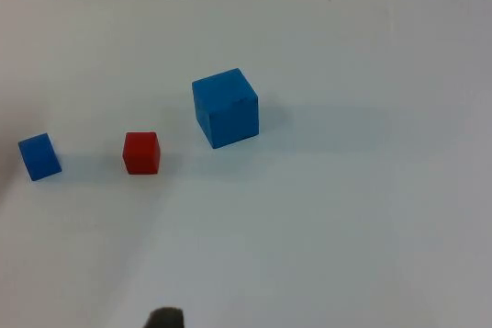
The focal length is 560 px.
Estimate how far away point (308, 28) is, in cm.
66.4
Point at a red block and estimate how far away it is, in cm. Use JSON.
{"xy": [142, 152], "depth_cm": 51.2}
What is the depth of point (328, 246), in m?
0.461
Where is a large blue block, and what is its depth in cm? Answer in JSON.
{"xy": [226, 107], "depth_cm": 51.1}
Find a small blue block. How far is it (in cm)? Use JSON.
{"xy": [39, 157], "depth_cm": 52.2}
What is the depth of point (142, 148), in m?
0.516
